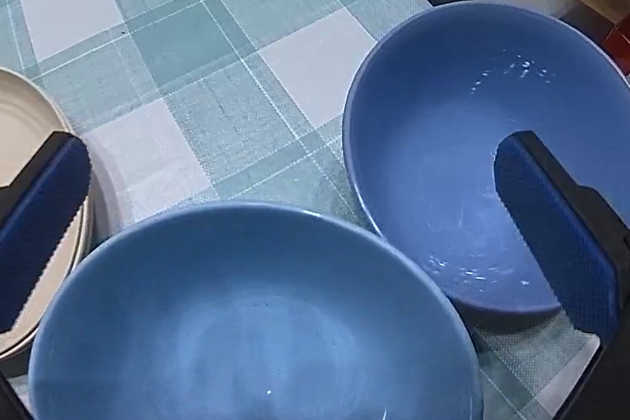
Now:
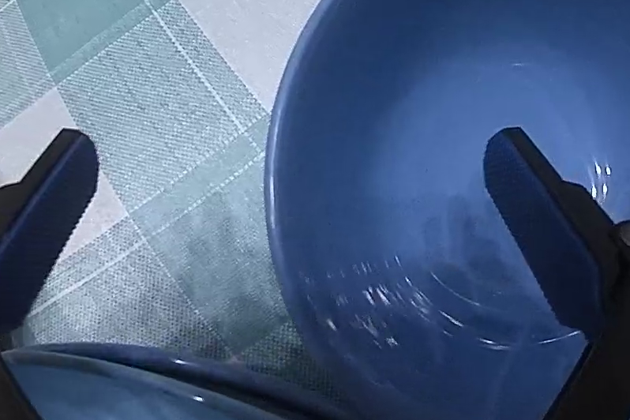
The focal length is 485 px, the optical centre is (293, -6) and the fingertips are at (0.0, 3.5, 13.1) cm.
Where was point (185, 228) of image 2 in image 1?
[252, 197]
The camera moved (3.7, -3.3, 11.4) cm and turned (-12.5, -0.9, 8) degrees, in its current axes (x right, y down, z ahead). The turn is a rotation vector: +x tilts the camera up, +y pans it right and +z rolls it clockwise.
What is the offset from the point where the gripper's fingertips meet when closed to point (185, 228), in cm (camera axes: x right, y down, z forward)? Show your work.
In image 1: (252, 197)
Lens distortion: large, but it mostly cancels out here
Without the rotation = (252, 197) rotated by (12.5, 0.9, -8) degrees = (282, 84)
Parallax in y = 84 - 228 = -144 px
Pixels from centre = 84 - (-6) = 90 px
Depth = (focal length * move down - pixels from centre * move ahead) / parallax = (485 * (-3.3) - 90 * 11.4) / (-144) = (-1600.5 - 1026) / (-144) = -2626.5 / (-144) = 18.2 cm
Right of the camera ~ -4.5 cm
Down from the camera ~ 9.7 cm
Offset = (right, down, depth) - fingertips = (-4.5, 9.7, 18.2) - (0.0, 3.5, 13.1) = (-4.5, 6.2, 5.1) cm
Between the fingers? no
